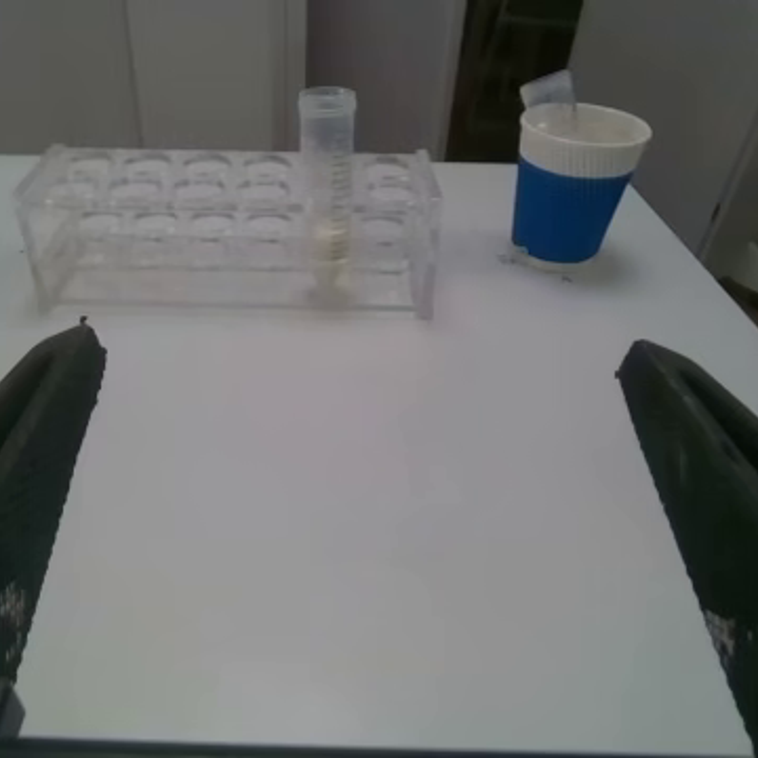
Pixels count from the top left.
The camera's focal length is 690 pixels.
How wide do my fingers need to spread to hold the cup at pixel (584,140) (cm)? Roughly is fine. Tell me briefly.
6 cm, roughly.
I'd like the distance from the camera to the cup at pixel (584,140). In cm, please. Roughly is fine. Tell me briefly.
Approximately 43 cm.
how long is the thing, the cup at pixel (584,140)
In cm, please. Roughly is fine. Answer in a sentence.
My estimate is 10 cm.
